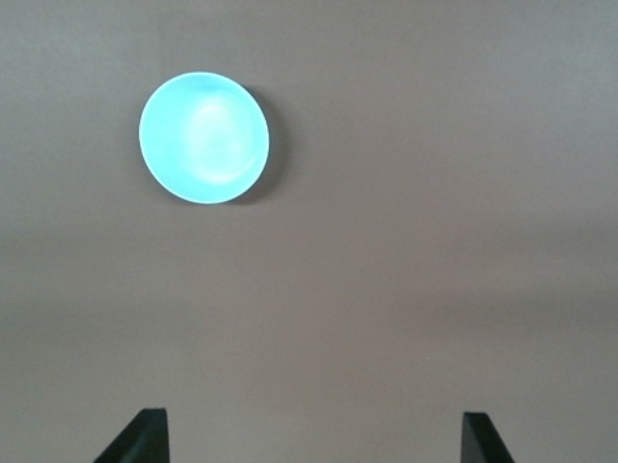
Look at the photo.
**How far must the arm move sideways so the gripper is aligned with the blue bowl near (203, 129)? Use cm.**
Compared with the fingertips, the blue bowl near (203, 129) sits off to the side by 13.2 cm left.

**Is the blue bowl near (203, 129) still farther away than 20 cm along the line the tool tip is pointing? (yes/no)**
yes

